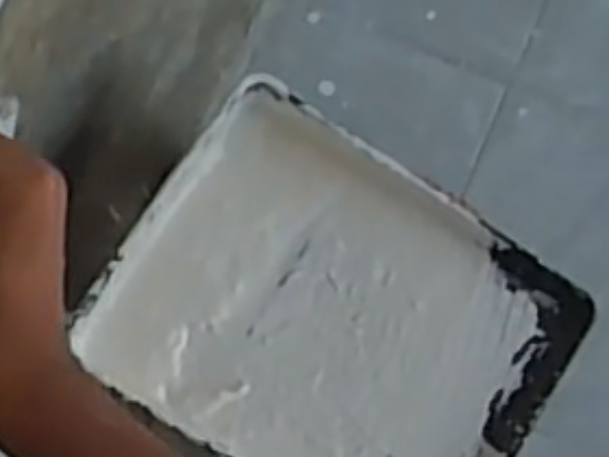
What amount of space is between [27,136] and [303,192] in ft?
0.73

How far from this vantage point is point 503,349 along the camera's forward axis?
0.99m

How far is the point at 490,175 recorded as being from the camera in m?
1.48

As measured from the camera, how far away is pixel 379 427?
0.98 meters

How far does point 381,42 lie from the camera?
4.990 feet

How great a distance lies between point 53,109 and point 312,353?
28.2cm

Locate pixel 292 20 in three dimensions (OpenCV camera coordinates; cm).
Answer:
(-1.4, -25.8, 151.4)

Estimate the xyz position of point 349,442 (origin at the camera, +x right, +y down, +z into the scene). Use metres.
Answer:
(0.036, 0.172, 0.973)

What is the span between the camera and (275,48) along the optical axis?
59.78 inches

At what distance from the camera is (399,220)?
3.303 ft

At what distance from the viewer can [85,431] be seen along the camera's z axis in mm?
430

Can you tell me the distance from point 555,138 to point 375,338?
60.6 cm

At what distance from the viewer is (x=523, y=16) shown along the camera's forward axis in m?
1.52

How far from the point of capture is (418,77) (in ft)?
4.97

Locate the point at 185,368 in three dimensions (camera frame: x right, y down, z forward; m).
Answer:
(-0.095, 0.114, 0.991)
